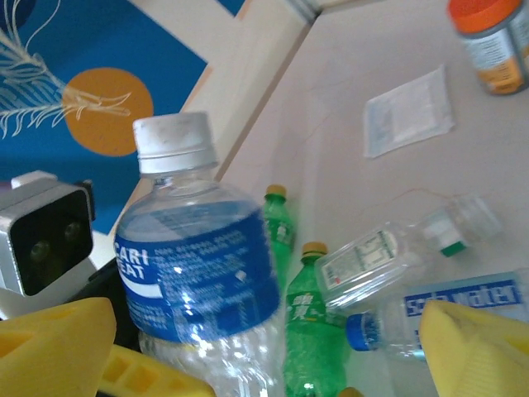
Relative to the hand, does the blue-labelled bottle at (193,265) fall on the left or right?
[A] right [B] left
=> [B] left
